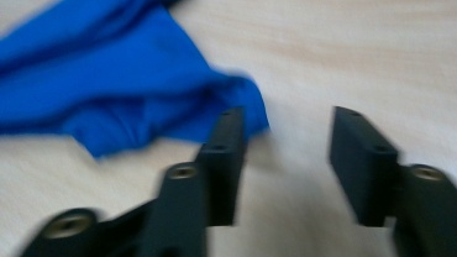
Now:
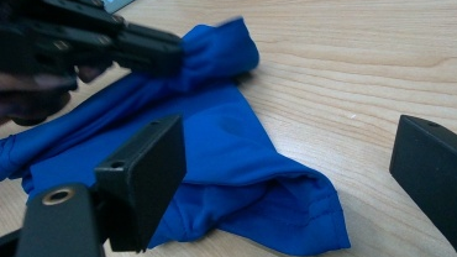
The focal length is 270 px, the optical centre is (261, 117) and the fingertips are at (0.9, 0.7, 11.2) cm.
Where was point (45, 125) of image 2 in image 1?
out of view
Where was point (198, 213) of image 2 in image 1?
[141, 123]
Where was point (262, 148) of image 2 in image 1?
[196, 62]
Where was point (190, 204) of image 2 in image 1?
[133, 117]
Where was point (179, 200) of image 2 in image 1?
[122, 115]
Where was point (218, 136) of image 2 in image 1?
[153, 56]
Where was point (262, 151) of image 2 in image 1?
[196, 64]
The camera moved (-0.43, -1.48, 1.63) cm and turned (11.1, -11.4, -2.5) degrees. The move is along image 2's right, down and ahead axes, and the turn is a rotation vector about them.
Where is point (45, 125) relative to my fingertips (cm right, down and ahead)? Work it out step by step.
Match in image 1: out of view, so can't triangulate
Estimated depth: about 19.4 cm
Right of the camera: about -15.8 cm
Down from the camera: about 0.6 cm
From the fingertips = (right, down, depth) - fingertips = (-15.8, 0.6, 19.4) - (0.9, 0.7, 11.2) = (-16.7, -0.1, 8.2) cm
Would closing now pinch that exact spot? no
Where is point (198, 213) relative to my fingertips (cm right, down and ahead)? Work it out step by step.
Match in image 1: (141, 123)
Lens distortion: small
Corrected for the turn = (141, 123) rotated by (-11.1, 11.4, 2.5) degrees = (198, 170)
Disparity in y = 170 - 213 = -43 px
Pixels from centre = 170 - 117 = 53 px
Depth = (focal length * move down - pixels from centre * move ahead) / disparity = (270 * (-1.48) - 53 * 1.63) / (-43) = (-399.6 - 86.39) / (-43) = -485.99 / (-43) = 11.3 cm
Right of the camera = (x - centre x) * depth / focal length = (198 - 261) * 11.3 / 270 = -2.6 cm
Down from the camera = (y - centre y) * depth / focal length = (213 - 117) * 11.3 / 270 = 4.0 cm
From the fingertips = (right, down, depth) - fingertips = (-2.6, 4.0, 11.3) - (0.9, 0.7, 11.2) = (-3.5, 3.3, 0.1) cm
Would closing now pinch that exact spot? no
